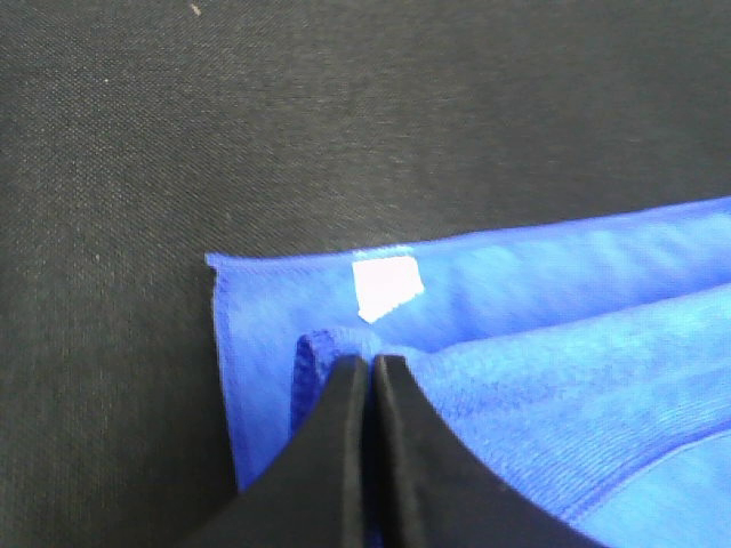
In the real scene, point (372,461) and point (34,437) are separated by 12 centimeters, point to point.
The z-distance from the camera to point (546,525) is 6 centimeters.
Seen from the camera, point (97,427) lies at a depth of 18 centimeters.
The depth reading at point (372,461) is 10 centimeters.
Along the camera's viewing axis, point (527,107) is 30 centimeters out.
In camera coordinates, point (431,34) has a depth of 31 centimeters.
